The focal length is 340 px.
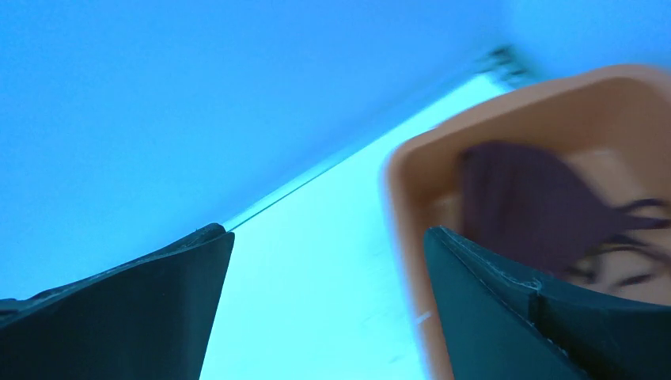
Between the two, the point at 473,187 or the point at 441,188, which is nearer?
the point at 473,187

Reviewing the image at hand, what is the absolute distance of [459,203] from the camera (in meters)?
0.436

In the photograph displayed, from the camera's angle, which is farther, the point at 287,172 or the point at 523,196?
the point at 287,172

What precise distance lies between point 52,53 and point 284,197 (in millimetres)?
344

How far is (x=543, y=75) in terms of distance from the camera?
0.499m

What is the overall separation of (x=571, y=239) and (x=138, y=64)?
1.586 feet

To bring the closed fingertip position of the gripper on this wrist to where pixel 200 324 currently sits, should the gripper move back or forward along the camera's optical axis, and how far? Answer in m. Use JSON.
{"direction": "back", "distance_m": 0.033}

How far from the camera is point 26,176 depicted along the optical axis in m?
0.415

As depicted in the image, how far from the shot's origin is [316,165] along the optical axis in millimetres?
585

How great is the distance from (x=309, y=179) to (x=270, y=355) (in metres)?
0.269

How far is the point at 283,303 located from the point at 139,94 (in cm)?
32.3

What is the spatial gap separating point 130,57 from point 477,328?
406 mm

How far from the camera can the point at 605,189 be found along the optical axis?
37.7 centimetres

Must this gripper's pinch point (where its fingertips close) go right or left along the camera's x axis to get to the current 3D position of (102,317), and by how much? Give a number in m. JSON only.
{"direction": "left", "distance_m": 0.042}

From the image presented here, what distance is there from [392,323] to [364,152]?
26.0 cm

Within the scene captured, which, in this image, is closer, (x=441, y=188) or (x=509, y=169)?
(x=509, y=169)

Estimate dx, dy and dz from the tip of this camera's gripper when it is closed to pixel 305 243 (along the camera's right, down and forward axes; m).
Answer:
(-0.037, 0.062, 0.364)

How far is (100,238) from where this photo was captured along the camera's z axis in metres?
0.542

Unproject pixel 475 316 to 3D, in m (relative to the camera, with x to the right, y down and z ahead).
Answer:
(0.041, 0.036, 0.098)

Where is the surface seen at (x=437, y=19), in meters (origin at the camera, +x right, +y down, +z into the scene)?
(0.144, -0.234, 0.469)

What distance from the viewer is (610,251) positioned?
0.348m

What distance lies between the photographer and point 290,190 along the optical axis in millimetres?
581

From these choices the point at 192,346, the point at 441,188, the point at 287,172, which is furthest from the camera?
the point at 287,172

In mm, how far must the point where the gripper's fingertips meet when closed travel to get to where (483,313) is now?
73

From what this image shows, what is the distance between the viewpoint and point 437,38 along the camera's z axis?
1.620 feet

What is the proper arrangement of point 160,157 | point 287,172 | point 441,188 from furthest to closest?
point 287,172 > point 160,157 > point 441,188

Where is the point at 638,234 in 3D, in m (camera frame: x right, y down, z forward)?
(0.304, 0.045, 0.337)
